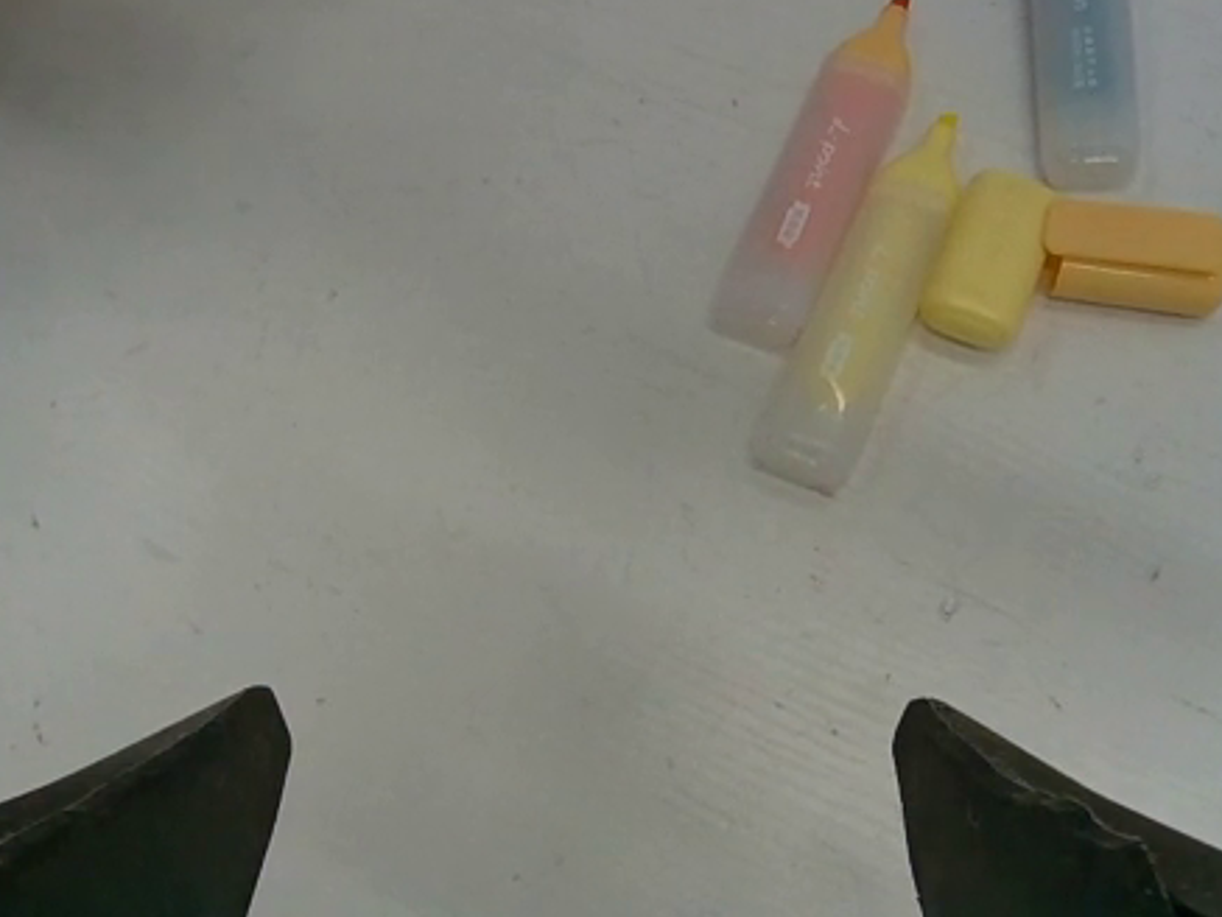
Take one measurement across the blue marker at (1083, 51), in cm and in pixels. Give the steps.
Actual size ≈ 2.3 cm
Edges: (1032, 55), (1130, 48)
Size in the image = √((1130 − 1032)² + (55 − 48)²) = 98 px
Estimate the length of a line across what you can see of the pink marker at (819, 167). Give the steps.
Actual size ≈ 2.3 cm
Edges: (784, 151), (865, 189)
Size in the image = √((865 − 784)² + (189 − 151)²) = 89 px
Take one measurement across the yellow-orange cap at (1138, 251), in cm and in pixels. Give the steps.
Actual size ≈ 2.2 cm
Edges: (1131, 305), (1145, 208)
Size in the image = √((1145 − 1131)² + (305 − 208)²) = 98 px
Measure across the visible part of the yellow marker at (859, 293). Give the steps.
Actual size ≈ 2.2 cm
Edges: (829, 279), (913, 318)
Size in the image = √((913 − 829)² + (318 − 279)²) = 93 px
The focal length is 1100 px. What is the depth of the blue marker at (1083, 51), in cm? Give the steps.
Distance = focal length × actual size / size in the image = 1100 × 2.3 / 98 = 25.8 cm
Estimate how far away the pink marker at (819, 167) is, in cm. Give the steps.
Distance = focal length × actual size / size in the image = 1100 × 2.3 / 89 = 28.4 cm
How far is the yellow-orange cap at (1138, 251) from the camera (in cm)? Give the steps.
Distance = focal length × actual size / size in the image = 1100 × 2.2 / 98 = 24.7 cm
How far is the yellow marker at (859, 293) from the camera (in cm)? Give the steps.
Distance = focal length × actual size / size in the image = 1100 × 2.2 / 93 = 26.0 cm
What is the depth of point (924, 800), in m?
0.14
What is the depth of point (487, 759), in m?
0.26
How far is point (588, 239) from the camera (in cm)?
28.9
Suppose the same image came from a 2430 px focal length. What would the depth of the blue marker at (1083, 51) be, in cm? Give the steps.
Distance = focal length × actual size / size in the image = 2430 × 2.3 / 98 = 57.0 cm
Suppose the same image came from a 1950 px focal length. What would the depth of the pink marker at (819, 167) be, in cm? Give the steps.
Distance = focal length × actual size / size in the image = 1950 × 2.3 / 89 = 50.4 cm
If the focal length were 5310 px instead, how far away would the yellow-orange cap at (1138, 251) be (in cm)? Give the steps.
Distance = focal length × actual size / size in the image = 5310 × 2.2 / 98 = 119.2 cm
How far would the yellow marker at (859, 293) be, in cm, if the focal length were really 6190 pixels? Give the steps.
Distance = focal length × actual size / size in the image = 6190 × 2.2 / 93 = 146.4 cm
